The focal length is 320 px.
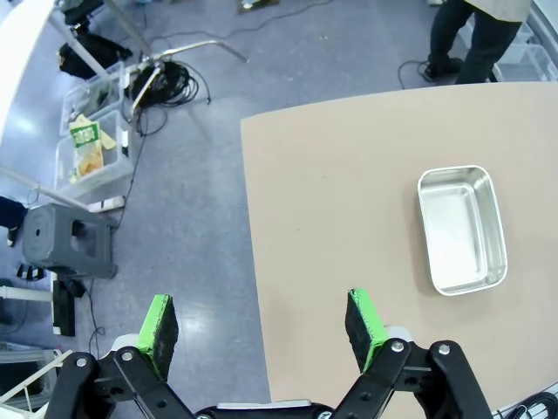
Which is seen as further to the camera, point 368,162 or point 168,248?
point 168,248

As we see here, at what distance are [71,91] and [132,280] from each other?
1390mm

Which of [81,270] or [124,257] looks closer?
[81,270]

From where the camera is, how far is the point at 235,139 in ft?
5.041

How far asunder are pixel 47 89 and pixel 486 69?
3132 millimetres

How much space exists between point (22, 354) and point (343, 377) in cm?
191.4

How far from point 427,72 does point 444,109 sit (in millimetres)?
1164

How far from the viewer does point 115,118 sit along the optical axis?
1592 millimetres

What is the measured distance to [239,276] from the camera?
136.8cm

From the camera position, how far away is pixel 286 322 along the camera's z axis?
468 mm

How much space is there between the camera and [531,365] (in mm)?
367

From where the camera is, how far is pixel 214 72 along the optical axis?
167.8 centimetres

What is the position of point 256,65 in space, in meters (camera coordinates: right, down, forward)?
(-0.124, -0.829, 1.632)

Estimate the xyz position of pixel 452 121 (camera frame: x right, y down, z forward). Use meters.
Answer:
(0.308, -0.164, 0.490)

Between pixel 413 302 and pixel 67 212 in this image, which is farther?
pixel 67 212

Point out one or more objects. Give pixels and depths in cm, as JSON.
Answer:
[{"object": "grey moulded stool", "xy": [69, 242], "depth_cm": 126.7}]

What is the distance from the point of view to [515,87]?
47.9 centimetres

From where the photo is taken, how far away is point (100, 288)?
149.9 centimetres
